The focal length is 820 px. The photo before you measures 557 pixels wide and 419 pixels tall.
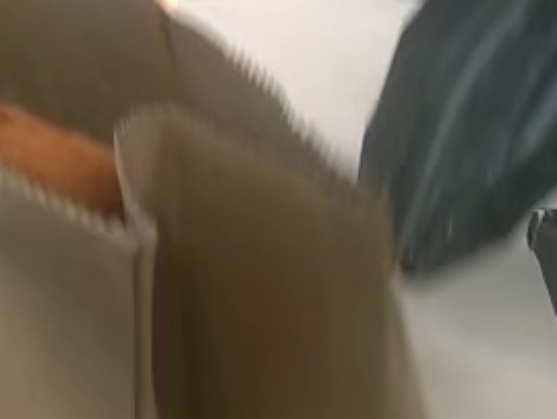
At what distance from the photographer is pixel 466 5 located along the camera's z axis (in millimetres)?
132

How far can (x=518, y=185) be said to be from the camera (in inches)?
4.69

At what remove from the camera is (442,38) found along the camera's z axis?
0.128m

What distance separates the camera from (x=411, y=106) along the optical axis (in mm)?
123

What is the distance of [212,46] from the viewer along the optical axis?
184mm

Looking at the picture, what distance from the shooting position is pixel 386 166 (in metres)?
0.120

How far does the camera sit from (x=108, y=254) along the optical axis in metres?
0.095

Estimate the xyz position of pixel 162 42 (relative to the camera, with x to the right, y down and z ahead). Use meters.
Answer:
(-0.027, -0.039, 0.191)

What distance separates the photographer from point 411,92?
12.4cm

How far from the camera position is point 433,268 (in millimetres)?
118
